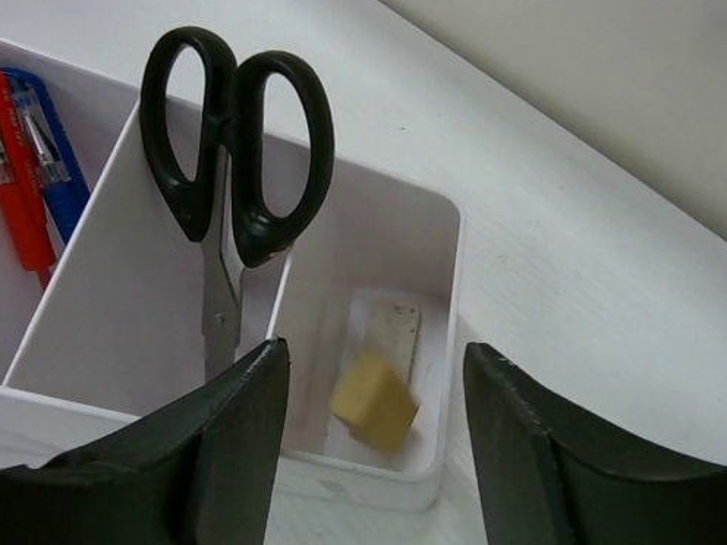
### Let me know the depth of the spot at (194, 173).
Roughly 17.4 cm from the viewpoint.

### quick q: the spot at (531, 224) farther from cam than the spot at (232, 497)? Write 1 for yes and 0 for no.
1

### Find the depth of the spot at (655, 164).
Looks like 26.0 cm.

